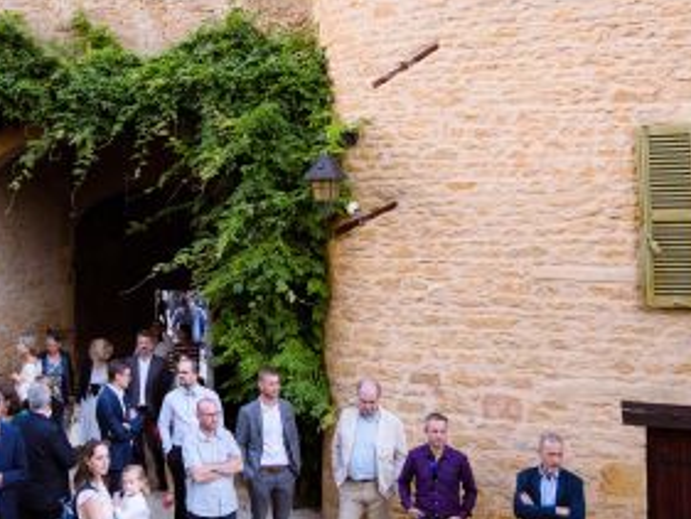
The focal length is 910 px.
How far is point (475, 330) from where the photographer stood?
329 inches

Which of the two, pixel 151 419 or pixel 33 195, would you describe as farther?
pixel 33 195

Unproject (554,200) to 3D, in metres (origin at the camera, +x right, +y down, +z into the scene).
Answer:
(1.80, -0.54, 8.09)

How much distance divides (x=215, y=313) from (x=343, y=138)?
7.64ft

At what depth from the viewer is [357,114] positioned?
867 cm

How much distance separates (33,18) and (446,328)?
625 cm

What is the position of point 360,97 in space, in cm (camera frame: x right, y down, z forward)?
(14, -156, 863)

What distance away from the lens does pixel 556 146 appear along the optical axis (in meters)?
8.04

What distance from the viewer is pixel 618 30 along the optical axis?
7.82m

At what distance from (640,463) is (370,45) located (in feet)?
14.1

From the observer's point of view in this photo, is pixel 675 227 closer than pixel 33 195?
Yes

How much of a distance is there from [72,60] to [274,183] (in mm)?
3172

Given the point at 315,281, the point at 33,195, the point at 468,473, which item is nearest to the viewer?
the point at 468,473

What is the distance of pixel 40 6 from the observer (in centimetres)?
1061

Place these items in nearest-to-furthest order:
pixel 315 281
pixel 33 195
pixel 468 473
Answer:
pixel 468 473 → pixel 315 281 → pixel 33 195

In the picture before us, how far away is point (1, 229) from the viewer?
1163cm

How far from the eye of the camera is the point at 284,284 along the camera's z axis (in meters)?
8.68

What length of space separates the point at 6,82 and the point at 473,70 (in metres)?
5.38

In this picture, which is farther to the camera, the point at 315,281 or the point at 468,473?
the point at 315,281

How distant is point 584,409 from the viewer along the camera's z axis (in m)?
8.17

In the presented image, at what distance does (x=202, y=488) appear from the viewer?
294 inches

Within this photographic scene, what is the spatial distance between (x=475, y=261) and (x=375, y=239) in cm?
96

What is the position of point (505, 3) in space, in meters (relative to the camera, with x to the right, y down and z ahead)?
(1.43, -2.30, 8.06)
